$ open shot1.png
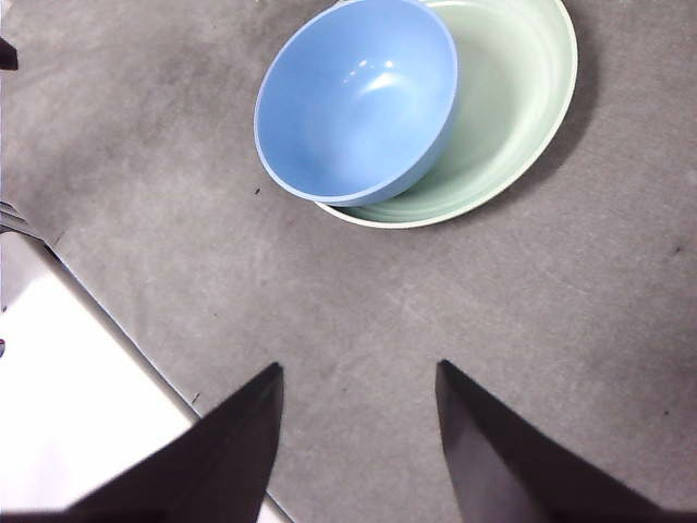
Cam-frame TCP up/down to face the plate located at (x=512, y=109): up
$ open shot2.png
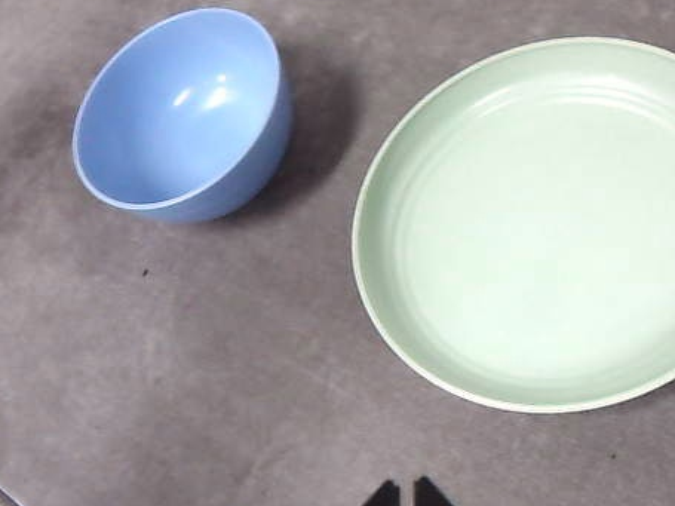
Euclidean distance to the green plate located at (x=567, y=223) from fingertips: 249 millimetres
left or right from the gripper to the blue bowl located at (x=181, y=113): left
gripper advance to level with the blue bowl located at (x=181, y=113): 353 millimetres
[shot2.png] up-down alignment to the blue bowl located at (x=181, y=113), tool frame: up: 52 millimetres
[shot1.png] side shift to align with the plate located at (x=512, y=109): right: 96 millimetres
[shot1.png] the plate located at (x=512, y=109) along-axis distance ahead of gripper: 215 millimetres
